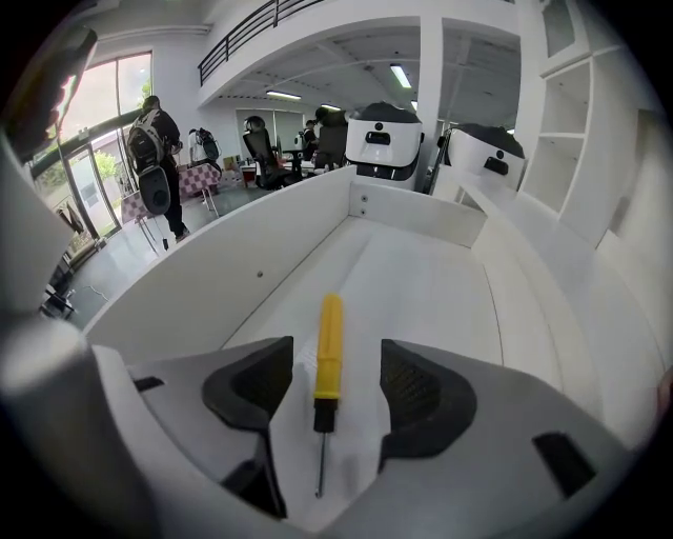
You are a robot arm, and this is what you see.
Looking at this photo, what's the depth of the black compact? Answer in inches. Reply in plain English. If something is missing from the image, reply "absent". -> absent
Give the pixel coordinates of the screwdriver. If something is missing from the image, reply "absent". -> x=328, y=346
